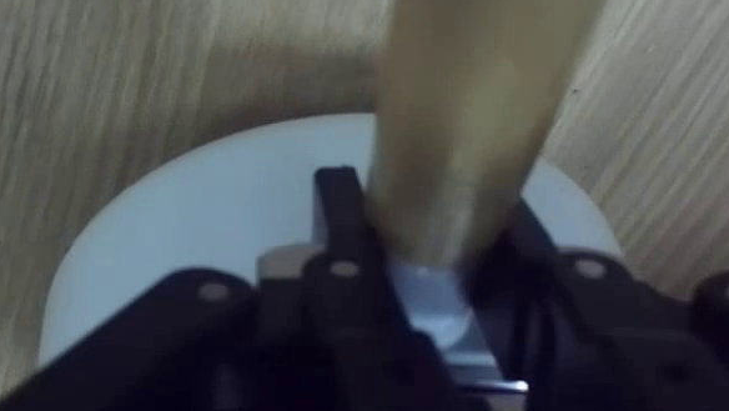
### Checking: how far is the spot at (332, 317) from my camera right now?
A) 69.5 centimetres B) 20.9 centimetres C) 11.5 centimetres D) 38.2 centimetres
C

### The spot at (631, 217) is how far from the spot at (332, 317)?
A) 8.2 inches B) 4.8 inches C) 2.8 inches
A

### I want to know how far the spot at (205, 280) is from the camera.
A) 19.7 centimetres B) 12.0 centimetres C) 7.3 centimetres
B

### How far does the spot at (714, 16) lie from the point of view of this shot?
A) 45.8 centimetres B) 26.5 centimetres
B

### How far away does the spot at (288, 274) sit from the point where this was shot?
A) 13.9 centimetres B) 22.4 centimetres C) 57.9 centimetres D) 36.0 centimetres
A

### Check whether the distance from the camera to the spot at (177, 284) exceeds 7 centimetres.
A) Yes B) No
A

